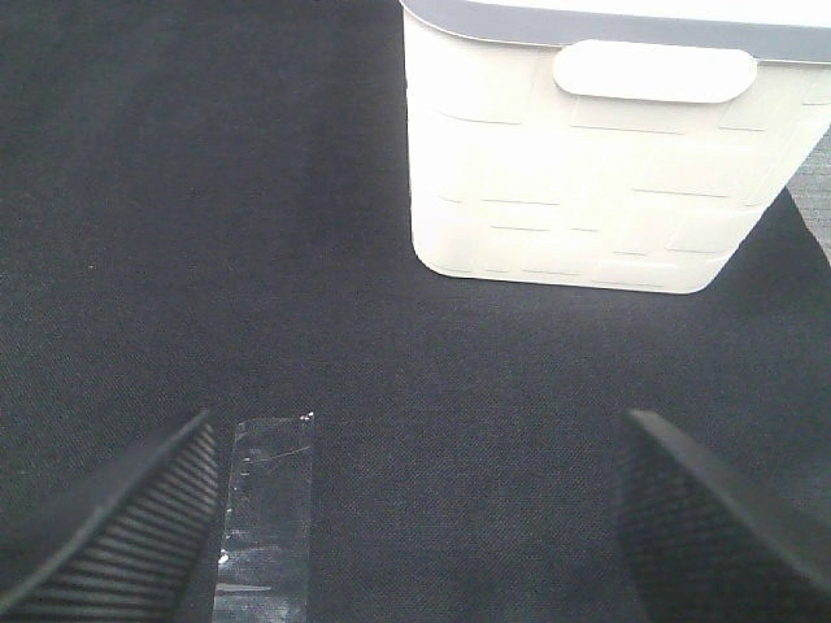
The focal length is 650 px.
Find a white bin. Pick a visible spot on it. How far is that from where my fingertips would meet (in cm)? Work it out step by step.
Where the fingertips would meet: at (416, 458), depth ≈ 12.0 cm
White bin: at (597, 156), depth ≈ 34.9 cm
Ahead = object depth − fingertip depth = 34.9 − 12.0 = 22.9 cm
Right of the fingertips ≈ 9.7 cm
Down from the fingertips ≈ -10.2 cm
Distance = √(ahead² + right² + down²) = √(22.9² + 9.7² + (-10.2)²) = 26.9 cm
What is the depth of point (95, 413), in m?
0.37
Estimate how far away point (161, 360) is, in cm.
39.4
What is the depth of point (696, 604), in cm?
9.1
